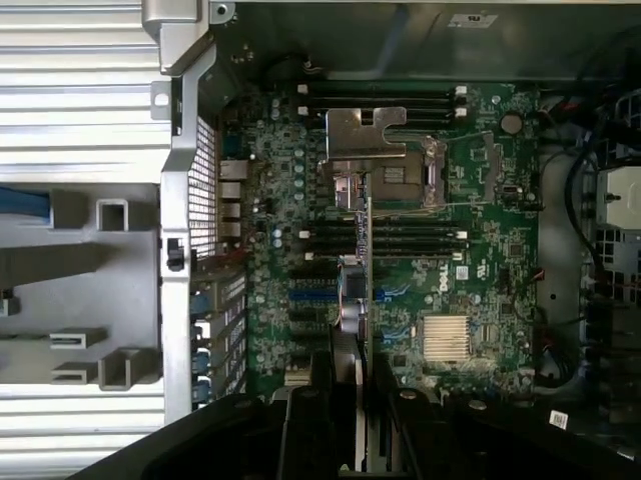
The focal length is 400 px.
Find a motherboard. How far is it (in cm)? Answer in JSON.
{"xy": [455, 207], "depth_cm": 37.7}
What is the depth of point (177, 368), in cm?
23.5
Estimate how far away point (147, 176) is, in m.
0.40
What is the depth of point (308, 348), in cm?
38.5
